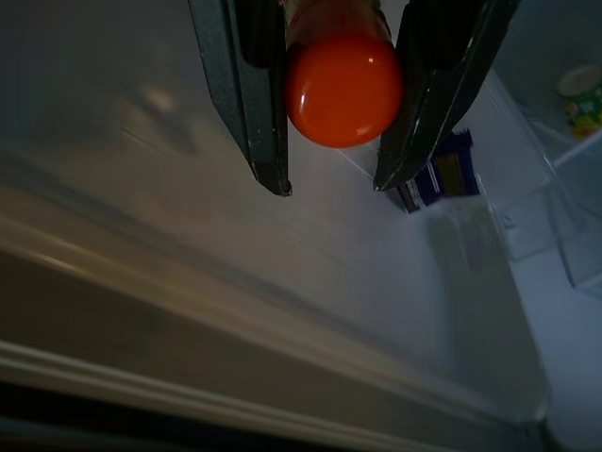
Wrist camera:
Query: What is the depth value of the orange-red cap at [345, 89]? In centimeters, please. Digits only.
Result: 7.6
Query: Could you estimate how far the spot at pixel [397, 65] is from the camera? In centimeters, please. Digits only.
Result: 7.6
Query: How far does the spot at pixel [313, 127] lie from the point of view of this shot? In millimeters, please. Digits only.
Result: 81
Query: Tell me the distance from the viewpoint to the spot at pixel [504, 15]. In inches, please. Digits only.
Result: 2.4
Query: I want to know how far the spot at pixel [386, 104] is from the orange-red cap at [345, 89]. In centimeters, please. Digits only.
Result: 0.9
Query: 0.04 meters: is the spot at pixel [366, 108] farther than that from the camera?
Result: yes
